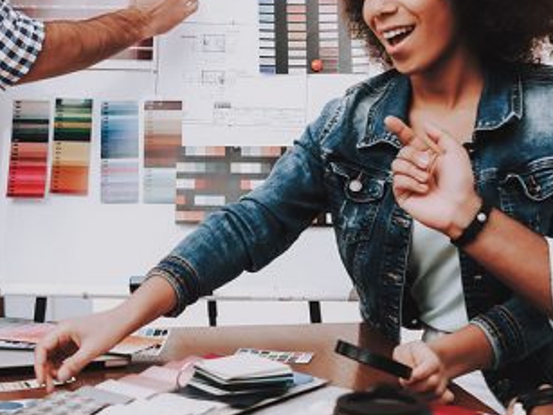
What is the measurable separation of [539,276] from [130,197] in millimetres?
972

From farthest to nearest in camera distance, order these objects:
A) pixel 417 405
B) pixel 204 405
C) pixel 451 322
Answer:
pixel 451 322 > pixel 204 405 > pixel 417 405

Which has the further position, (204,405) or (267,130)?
(267,130)

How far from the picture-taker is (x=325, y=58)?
7.90 ft

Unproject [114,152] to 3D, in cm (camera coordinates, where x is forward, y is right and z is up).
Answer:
(237, -37, 12)

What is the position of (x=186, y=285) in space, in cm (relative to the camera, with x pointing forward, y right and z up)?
(183, -16, -13)

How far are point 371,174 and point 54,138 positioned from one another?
2.47 ft

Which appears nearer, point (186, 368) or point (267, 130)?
point (186, 368)

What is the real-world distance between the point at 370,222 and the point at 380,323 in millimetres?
200

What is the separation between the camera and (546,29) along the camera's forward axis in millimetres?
2181

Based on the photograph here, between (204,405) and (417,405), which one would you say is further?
(204,405)

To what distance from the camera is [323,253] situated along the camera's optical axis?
2421 mm

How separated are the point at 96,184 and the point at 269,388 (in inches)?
40.4

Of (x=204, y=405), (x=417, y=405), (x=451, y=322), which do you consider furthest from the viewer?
(x=451, y=322)

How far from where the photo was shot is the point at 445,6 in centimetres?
204

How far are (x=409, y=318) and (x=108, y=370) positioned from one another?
2.33 feet

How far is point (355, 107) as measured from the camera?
6.93 feet

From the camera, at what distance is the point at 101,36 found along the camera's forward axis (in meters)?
2.24

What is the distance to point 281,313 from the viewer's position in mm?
3307

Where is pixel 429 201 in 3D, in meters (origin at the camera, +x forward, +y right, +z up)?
(1.74, 0.24, 0.01)

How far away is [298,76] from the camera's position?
7.87 feet

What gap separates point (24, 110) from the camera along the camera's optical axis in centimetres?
239

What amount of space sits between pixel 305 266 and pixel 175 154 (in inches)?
15.0
